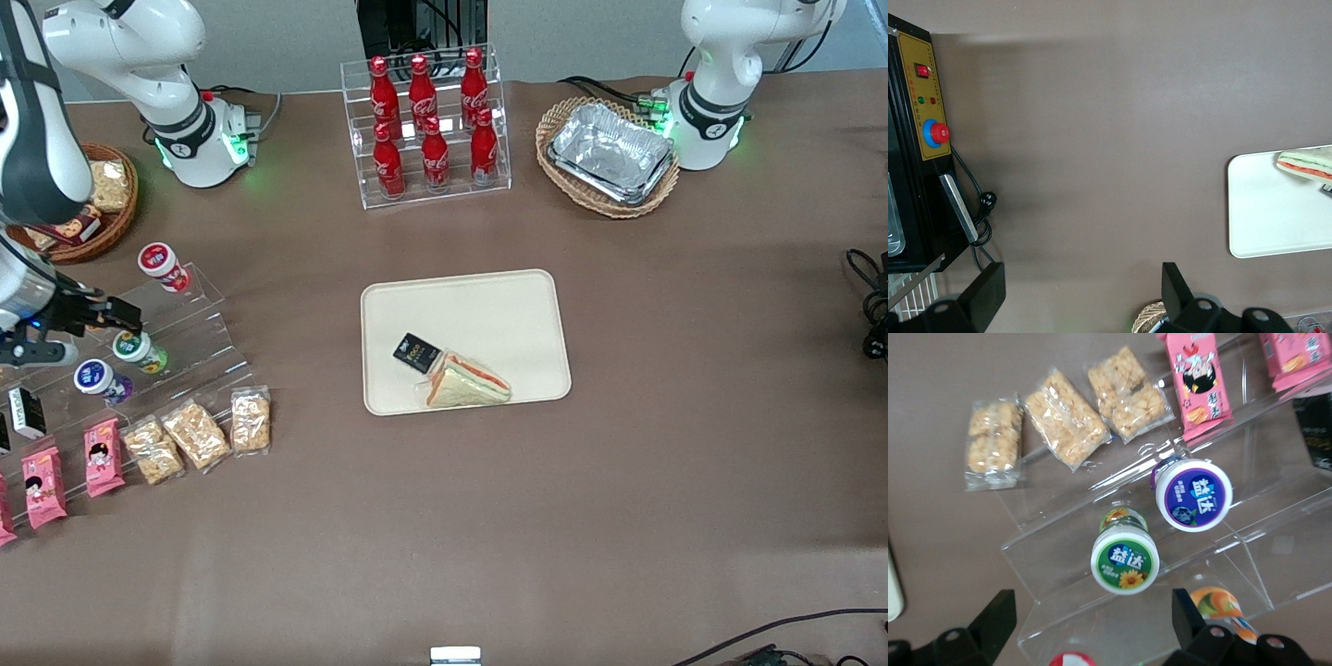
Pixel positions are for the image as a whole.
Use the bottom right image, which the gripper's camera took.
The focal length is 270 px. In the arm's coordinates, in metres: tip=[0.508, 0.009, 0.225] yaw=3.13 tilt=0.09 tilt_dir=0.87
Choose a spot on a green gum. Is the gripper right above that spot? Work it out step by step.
Green gum: at (1125, 560)
Going straight down, the gripper lands at: (1105, 553)
Offset right in the picture ≈ 0.016 m
Offset up in the picture ≈ -0.007 m
Picture right, in the arm's axes = (cos(yaw), sin(yaw)) = (cos(3.13), sin(3.13)) = (-1.000, 0.012)
Picture up, in the arm's axes = (-sin(yaw), cos(yaw)) = (-0.012, -1.000)
Move = offset right × picture right + offset up × picture up = 0.016 × (-1.000, 0.012) + (-0.007) × (-0.012, -1.000) = (-0.016, 0.007) m
New position = tip + move = (0.508, 0.009) + (-0.016, 0.007) = (0.492, 0.016) m
Length of the move = √((-0.016)² + 0.007²) = 0.017 m
Lined up (within 0.02 m)? 0.017 < 0.02, so yes
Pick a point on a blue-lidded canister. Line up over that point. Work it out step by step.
Blue-lidded canister: at (1193, 495)
Going straight down, the gripper lands at: (1105, 553)
Offset right in the picture ≈ 0.067 m
Offset up in the picture ≈ 0.045 m
Picture right, in the arm's axes = (cos(yaw), sin(yaw)) = (cos(3.13), sin(3.13)) = (-1.000, 0.012)
Picture up, in the arm's axes = (-sin(yaw), cos(yaw)) = (-0.012, -1.000)
Move = offset right × picture right + offset up × picture up = 0.067 × (-1.000, 0.012) + 0.045 × (-0.012, -1.000) = (-0.068, -0.044) m
New position = tip + move = (0.508, 0.009) + (-0.068, -0.044) = (0.440, -0.035) m
Length of the move = √((-0.068)² + (-0.044)²) = 0.081 m
Lined up before moving (within 0.02 m)? 0.081 ≥ 0.02, so no
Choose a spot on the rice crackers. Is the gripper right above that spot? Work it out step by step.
Rice crackers: at (1067, 418)
Going straight down, the gripper lands at: (1105, 553)
Offset right in the picture ≈ -0.053 m
Offset up in the picture ≈ 0.116 m
Picture right, in the arm's axes = (cos(yaw), sin(yaw)) = (cos(3.13), sin(3.13)) = (-1.000, 0.012)
Picture up, in the arm's axes = (-sin(yaw), cos(yaw)) = (-0.012, -1.000)
Move = offset right × picture right + offset up × picture up = -0.053 × (-1.000, 0.012) + 0.116 × (-0.012, -1.000) = (0.052, -0.117) m
New position = tip + move = (0.508, 0.009) + (0.052, -0.117) = (0.560, -0.108) m
Length of the move = √(0.052² + (-0.117)²) = 0.128 m
Lined up (within 0.02 m)? 0.128 ≥ 0.02, so no
